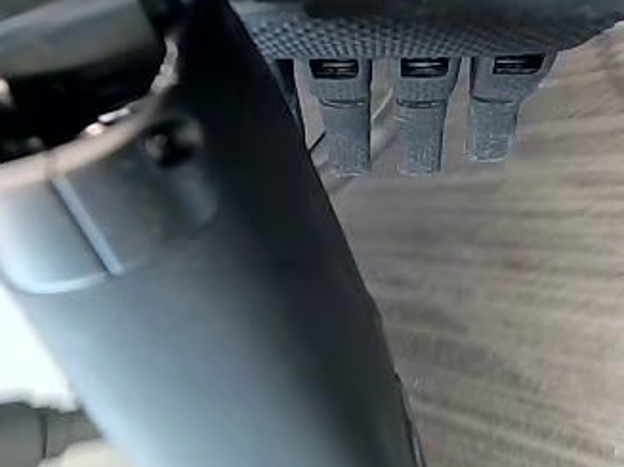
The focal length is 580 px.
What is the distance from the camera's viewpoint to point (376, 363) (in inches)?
2.77

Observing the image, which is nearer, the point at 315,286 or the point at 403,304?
the point at 315,286

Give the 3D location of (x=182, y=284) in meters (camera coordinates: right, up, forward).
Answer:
(-0.011, -0.004, 0.052)

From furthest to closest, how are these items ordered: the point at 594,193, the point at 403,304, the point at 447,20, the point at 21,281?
the point at 403,304
the point at 594,193
the point at 447,20
the point at 21,281

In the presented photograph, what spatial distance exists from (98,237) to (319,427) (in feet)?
0.099

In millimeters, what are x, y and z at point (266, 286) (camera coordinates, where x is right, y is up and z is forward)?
(-4, -5, 56)

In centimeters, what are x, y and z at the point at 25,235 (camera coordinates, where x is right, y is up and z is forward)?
(-2.3, 0.0, 4.9)

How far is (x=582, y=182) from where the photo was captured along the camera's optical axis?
0.642 metres

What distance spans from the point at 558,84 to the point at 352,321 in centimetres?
69.3

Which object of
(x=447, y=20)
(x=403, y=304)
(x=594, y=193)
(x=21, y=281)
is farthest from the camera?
(x=403, y=304)

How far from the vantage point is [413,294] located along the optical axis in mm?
839

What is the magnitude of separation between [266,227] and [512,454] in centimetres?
75.6

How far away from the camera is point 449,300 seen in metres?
0.789

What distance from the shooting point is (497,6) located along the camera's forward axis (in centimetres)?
6.7

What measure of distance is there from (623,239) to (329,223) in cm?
64.0

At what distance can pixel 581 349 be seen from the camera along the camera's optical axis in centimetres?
64.3

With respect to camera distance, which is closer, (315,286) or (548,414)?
(315,286)

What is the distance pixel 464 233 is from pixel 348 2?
0.728m

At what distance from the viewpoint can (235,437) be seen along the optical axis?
6.0cm

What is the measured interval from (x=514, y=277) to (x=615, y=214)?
0.149 metres

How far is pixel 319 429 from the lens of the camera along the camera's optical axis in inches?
2.47

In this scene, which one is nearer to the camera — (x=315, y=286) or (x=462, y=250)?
(x=315, y=286)

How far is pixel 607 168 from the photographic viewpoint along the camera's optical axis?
619mm
